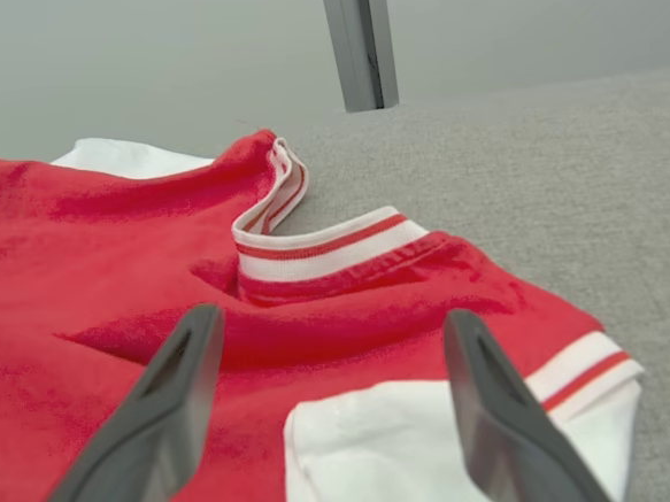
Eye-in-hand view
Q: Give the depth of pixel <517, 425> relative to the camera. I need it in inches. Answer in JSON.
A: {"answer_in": 3.0}
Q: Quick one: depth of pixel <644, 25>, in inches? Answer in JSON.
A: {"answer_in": 22.6}
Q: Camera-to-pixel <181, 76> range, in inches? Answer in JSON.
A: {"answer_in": 26.8}
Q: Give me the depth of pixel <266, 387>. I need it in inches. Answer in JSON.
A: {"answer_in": 7.0}
